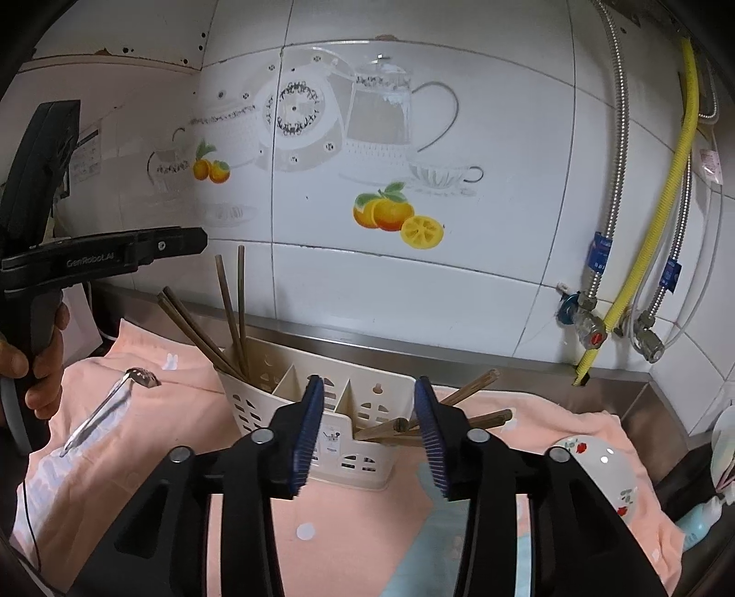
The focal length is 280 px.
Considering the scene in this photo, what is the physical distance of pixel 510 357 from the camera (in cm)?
34.1

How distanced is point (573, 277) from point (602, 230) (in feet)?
0.238

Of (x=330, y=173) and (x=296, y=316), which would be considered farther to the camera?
(x=296, y=316)

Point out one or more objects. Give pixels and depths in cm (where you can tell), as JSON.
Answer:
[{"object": "hoses", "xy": [611, 193]}, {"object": "chopsticks", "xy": [230, 312], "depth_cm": 26.8}, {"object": "brushed steel ledge", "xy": [460, 354], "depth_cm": 34.6}, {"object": "wall tiles", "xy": [414, 285], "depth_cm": 32.0}, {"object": "spoon", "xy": [143, 377], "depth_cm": 33.7}, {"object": "plate", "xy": [602, 473]}]

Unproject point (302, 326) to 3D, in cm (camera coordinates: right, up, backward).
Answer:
(-8.4, -1.9, -36.7)

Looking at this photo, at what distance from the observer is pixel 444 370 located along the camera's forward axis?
344mm

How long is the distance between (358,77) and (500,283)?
0.907 feet

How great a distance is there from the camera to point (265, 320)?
371mm

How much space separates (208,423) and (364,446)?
23.9 cm

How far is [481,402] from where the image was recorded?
1.127 feet

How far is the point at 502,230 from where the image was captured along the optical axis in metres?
0.270

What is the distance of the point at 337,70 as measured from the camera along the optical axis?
0.212m

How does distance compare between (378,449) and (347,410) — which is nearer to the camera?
(378,449)

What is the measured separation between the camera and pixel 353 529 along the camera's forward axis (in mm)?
238

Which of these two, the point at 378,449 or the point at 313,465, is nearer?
the point at 378,449

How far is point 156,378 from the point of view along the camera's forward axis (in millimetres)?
360

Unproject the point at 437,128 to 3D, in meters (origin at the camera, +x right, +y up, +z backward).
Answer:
(0.071, 0.183, -0.232)

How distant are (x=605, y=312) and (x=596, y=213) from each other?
5.42 inches
